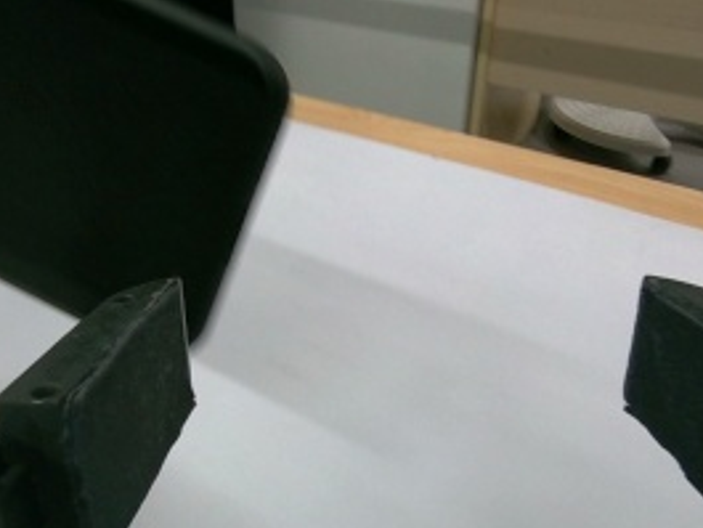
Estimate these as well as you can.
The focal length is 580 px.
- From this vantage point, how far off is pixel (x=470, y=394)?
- about 0.229 meters
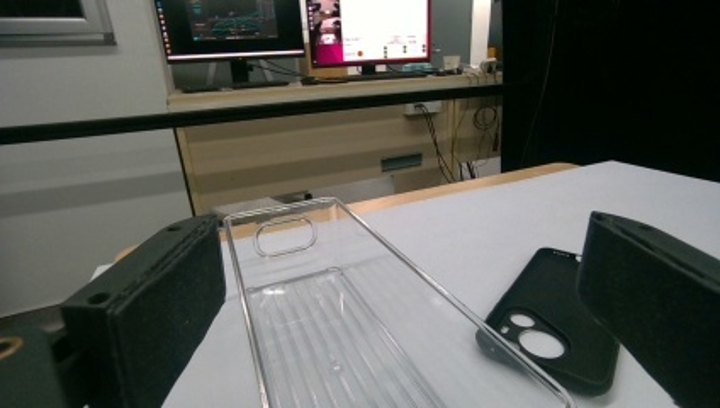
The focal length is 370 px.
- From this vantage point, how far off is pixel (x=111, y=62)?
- about 1.138 meters
